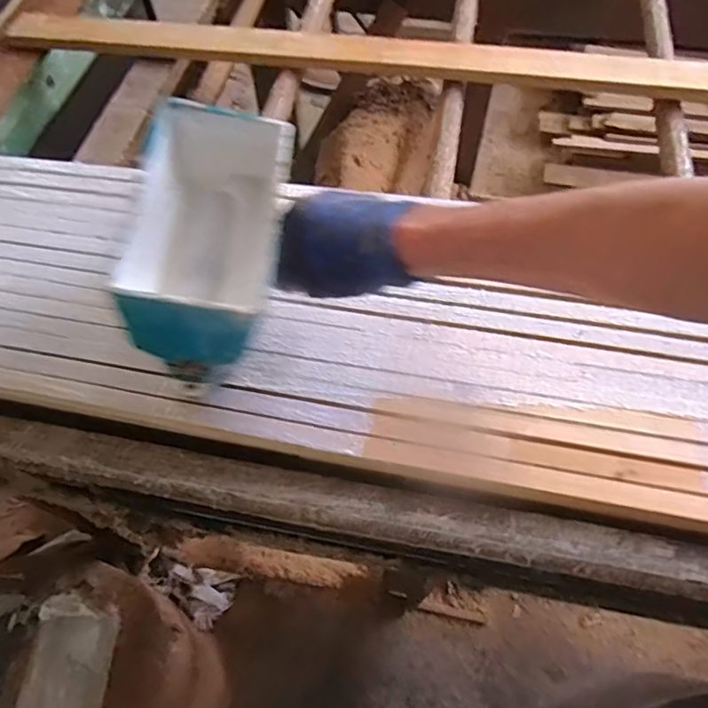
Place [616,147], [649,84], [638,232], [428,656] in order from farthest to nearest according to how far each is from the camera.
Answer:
[616,147]
[428,656]
[649,84]
[638,232]

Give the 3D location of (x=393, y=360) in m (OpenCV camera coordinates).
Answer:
(0.036, 0.006, 0.507)

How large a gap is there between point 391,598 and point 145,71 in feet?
3.732

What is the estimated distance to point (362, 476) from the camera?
0.487 metres

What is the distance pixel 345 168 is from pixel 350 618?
3.173 feet

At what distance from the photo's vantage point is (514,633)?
4.008 ft

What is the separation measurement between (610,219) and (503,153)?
1886mm

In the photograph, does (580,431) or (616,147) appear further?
(616,147)

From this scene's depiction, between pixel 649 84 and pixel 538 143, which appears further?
pixel 538 143

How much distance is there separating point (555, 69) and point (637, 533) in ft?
2.142

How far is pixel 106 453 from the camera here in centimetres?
50.5

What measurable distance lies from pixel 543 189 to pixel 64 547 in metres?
1.845

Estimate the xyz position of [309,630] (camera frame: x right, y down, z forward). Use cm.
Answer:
(-10.0, 61.8, 124.0)

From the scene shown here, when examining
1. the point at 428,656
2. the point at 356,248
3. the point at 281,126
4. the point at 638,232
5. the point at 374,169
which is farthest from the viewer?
the point at 428,656

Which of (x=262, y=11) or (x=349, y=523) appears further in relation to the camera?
(x=262, y=11)

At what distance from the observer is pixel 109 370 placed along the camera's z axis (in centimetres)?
50.9

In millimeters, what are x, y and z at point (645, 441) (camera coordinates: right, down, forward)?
(245, 74, 467)

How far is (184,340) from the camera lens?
397 millimetres

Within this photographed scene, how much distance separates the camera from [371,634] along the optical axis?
1.230 m

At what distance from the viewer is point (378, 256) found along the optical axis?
0.392 m

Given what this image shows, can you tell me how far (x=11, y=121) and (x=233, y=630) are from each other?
1064 millimetres

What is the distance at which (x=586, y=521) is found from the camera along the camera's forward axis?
464mm

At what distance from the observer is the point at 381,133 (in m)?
1.111
